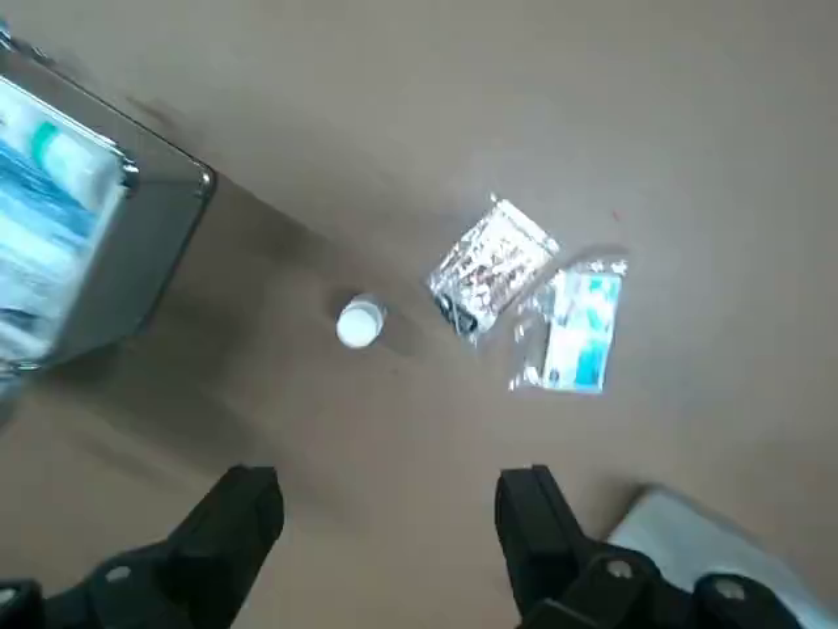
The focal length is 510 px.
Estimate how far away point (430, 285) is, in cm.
45.1
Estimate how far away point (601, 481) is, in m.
0.48
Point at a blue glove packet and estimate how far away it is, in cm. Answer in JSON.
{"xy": [574, 330], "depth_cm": 45.5}
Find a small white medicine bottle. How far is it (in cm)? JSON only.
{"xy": [360, 323], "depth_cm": 40.3}
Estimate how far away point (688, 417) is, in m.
0.47
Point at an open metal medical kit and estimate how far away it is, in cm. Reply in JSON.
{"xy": [66, 223], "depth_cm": 32.8}
